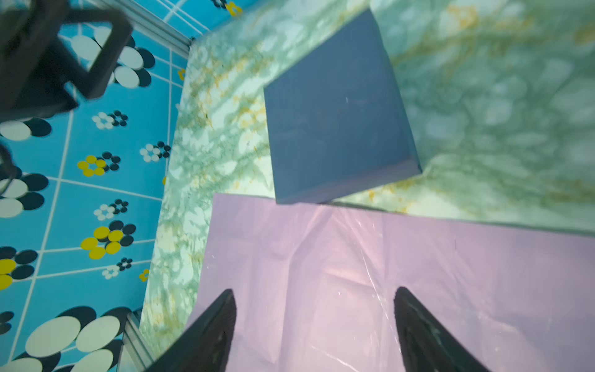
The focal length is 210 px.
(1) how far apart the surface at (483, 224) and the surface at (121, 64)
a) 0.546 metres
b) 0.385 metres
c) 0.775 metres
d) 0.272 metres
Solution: c
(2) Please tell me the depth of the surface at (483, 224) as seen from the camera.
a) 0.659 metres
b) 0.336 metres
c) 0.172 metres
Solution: c
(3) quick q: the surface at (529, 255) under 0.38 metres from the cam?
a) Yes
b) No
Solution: a
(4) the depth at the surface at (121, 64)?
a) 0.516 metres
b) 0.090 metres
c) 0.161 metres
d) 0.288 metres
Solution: a
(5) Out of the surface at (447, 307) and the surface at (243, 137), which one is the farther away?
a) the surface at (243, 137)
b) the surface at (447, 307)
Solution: a
